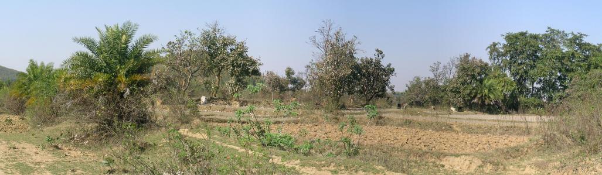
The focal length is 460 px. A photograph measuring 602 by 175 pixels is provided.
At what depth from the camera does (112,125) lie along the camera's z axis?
1295cm

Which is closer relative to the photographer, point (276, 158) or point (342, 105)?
point (276, 158)

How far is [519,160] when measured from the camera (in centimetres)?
1162

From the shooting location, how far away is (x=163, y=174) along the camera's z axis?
21.9 ft

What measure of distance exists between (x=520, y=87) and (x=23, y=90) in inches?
1211

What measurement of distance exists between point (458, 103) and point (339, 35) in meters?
9.44

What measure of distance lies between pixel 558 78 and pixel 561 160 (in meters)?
22.7

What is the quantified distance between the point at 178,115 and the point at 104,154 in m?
3.10

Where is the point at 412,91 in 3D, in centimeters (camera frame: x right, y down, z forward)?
(869, 27, 3556)

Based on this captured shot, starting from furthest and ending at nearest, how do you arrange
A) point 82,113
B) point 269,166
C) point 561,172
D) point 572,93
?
point 572,93, point 82,113, point 561,172, point 269,166

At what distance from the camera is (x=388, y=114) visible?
2230 cm

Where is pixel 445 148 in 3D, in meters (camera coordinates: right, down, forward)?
(4.02, 1.70, 12.79)

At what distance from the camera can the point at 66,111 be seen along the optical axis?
13.2 meters

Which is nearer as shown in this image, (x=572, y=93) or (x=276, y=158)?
(x=276, y=158)

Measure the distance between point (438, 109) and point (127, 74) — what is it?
69.8 feet

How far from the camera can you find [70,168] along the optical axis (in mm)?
9227

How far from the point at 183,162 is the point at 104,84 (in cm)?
766

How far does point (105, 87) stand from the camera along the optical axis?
13.0m

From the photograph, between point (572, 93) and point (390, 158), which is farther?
point (572, 93)

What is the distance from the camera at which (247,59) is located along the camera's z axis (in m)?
26.9

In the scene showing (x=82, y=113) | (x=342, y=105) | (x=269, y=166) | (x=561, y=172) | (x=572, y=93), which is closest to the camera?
(x=269, y=166)

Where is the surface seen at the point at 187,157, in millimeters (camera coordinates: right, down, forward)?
(-1604, 989, 6500)

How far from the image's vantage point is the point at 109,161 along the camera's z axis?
7609 mm
